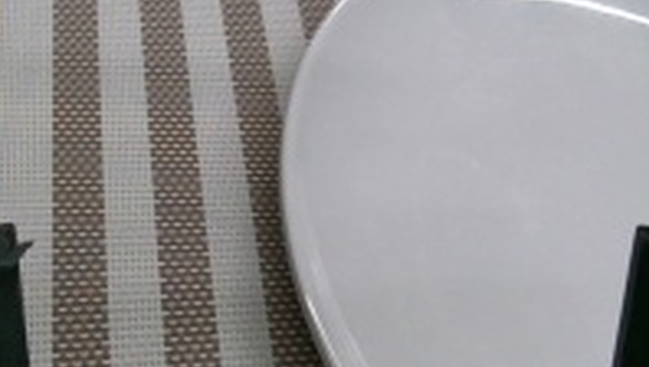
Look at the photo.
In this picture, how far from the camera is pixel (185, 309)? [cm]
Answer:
14.9
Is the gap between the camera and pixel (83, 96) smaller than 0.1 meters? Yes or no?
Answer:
No.
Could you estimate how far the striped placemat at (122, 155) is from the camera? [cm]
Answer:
16.4
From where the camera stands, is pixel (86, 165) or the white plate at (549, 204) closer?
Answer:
pixel (86, 165)
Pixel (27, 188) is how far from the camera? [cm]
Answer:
15.3
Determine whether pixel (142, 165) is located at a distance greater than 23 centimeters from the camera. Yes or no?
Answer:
No.
